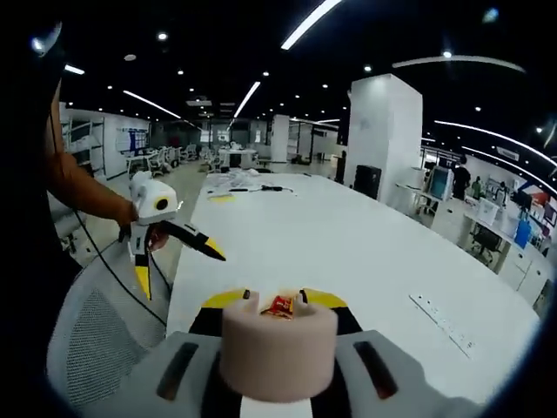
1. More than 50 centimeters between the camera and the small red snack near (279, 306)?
no
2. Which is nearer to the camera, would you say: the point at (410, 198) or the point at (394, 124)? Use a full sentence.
Looking at the point at (410, 198) and the point at (394, 124), the camera sits closer to the point at (394, 124).
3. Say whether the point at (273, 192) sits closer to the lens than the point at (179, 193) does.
yes
